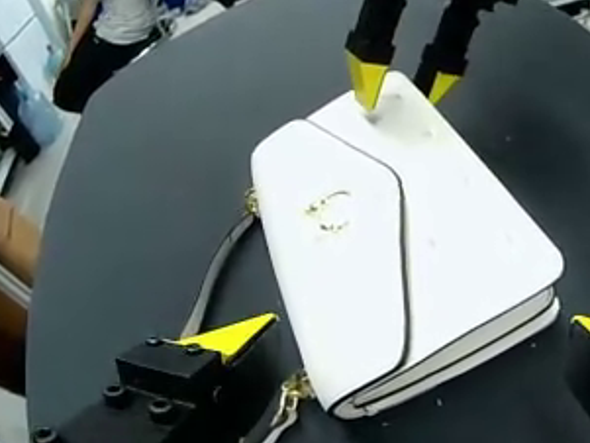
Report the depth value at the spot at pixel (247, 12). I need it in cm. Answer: 63.1 centimeters
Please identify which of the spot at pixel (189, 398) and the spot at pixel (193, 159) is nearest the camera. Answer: The spot at pixel (189, 398)
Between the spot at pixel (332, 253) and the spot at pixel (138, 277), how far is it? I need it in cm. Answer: 22.1 centimeters
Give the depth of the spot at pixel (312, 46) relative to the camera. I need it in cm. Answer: 47.1 centimeters
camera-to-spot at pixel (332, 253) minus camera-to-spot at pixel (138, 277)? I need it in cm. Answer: -14.3 centimeters
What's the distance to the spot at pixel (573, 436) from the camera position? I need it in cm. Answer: 15.4 centimeters
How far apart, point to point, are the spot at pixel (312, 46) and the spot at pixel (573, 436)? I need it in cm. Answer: 46.8 centimeters
